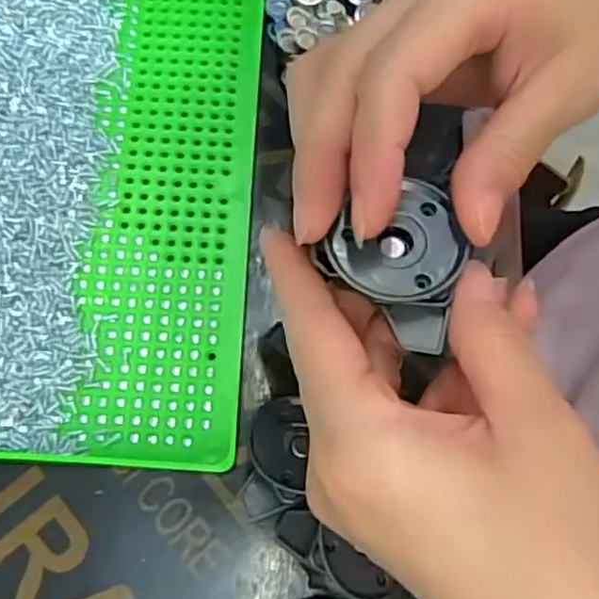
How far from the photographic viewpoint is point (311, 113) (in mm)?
209

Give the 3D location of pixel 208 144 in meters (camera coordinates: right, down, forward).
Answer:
(-0.042, -0.070, 0.313)

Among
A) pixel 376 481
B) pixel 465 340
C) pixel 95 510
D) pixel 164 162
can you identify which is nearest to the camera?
pixel 376 481

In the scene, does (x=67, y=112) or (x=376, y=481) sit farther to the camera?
(x=67, y=112)

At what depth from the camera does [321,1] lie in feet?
1.141

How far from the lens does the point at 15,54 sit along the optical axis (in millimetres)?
297

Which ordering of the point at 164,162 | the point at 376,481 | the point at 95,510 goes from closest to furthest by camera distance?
the point at 376,481
the point at 95,510
the point at 164,162

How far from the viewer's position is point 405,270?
0.208 metres

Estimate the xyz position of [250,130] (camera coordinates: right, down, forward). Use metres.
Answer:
(-0.023, -0.077, 0.316)

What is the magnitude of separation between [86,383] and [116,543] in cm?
6.5

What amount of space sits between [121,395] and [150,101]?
13.6 centimetres

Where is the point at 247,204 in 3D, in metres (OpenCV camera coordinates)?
(-0.024, -0.042, 0.305)

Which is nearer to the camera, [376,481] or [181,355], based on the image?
[376,481]

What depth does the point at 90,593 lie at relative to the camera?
0.876 ft

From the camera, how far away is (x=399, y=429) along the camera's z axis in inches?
6.71

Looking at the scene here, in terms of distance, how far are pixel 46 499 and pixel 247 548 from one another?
0.084m

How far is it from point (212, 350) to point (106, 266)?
0.192 ft

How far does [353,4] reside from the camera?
0.352 m

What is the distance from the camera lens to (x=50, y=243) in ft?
0.942

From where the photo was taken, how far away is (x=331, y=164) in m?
0.202

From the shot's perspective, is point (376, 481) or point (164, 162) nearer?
point (376, 481)

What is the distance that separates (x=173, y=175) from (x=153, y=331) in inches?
2.81

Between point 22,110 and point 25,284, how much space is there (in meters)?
0.076
